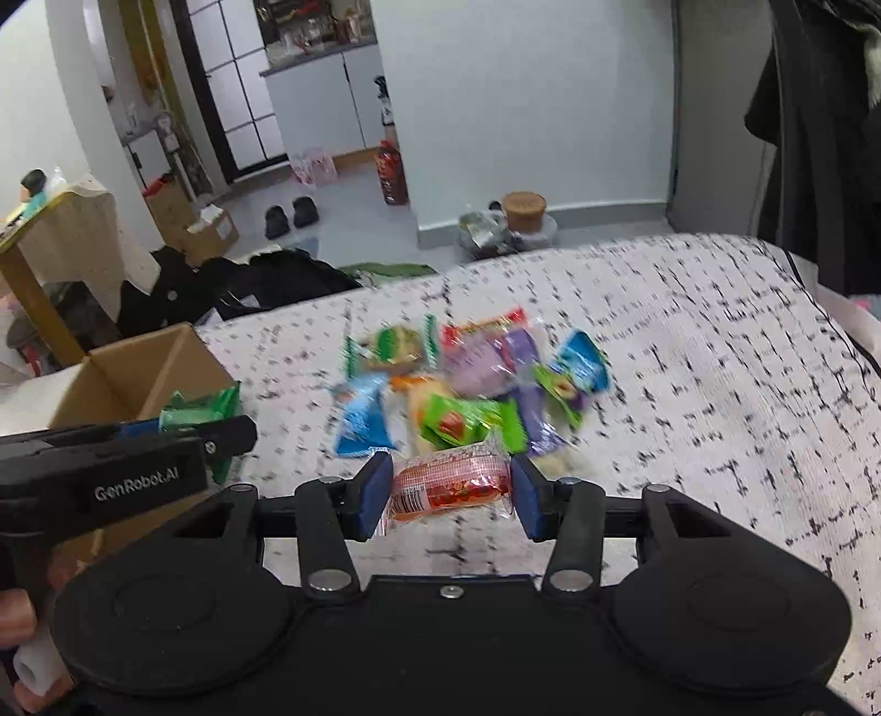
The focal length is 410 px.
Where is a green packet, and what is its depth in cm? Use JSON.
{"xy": [451, 421], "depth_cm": 23.7}
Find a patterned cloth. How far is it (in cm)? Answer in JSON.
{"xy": [741, 399], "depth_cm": 22.5}
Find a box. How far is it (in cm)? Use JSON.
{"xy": [130, 379], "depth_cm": 30.2}
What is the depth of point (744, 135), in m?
0.759
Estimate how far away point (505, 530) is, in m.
0.227
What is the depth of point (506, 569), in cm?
20.9
